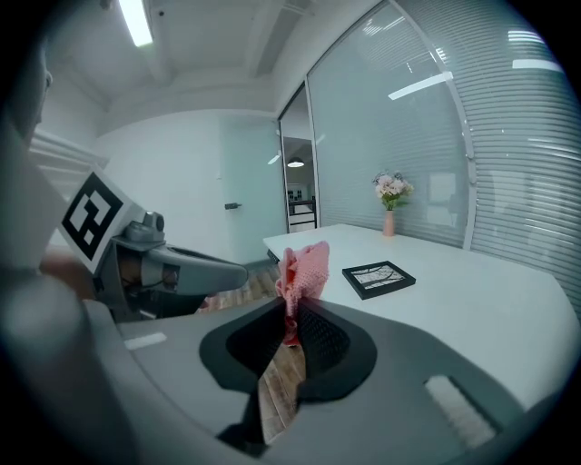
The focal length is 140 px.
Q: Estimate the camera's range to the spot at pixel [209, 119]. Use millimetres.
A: 1424mm.
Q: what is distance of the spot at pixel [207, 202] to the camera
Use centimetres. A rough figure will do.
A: 162cm.
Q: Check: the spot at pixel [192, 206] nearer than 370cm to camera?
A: Yes.
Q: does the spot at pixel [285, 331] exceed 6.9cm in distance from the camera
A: Yes.
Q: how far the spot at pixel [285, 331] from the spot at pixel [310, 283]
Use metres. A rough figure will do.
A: 0.05m.
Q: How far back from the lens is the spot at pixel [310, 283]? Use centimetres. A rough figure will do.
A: 10cm.
